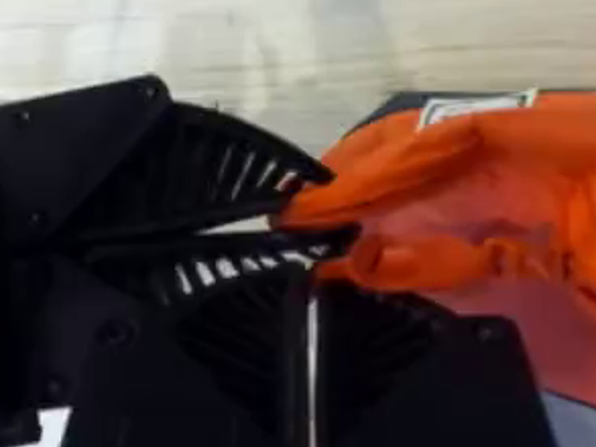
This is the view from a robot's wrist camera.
How far is the spot at (489, 443) located from the spot at (135, 364)? (in mm) Format: JSON
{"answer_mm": 71}
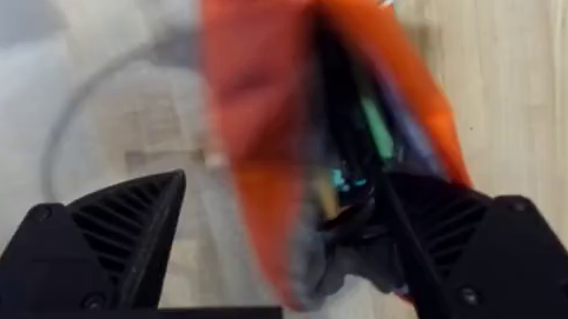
How far is the spot at (6, 193) located from the spot at (515, 278)? (in mm) Format: JSON
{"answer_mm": 263}
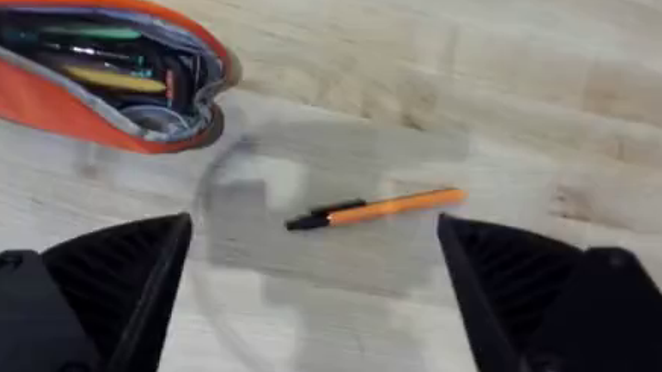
How far is the spot at (418, 164) located from the orange pen at (378, 208)? (in mm) Format: JSON
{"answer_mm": 49}
